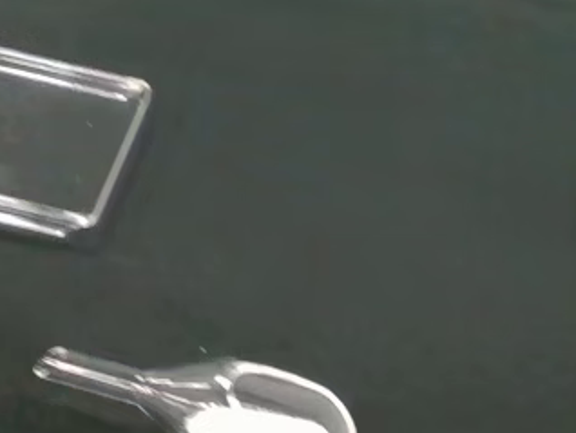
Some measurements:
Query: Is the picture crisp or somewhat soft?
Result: Somewhat soft
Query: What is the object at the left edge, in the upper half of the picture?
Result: A clear rectangular tray or lid
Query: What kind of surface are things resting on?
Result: They are resting on a plain, dark grey-green surface.
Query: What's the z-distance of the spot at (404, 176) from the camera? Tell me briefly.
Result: That's 465 mm.
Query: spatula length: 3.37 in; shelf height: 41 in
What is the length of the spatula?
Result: 3.37 in
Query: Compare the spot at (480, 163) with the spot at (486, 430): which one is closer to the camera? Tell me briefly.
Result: The spot at (486, 430) is nearer.
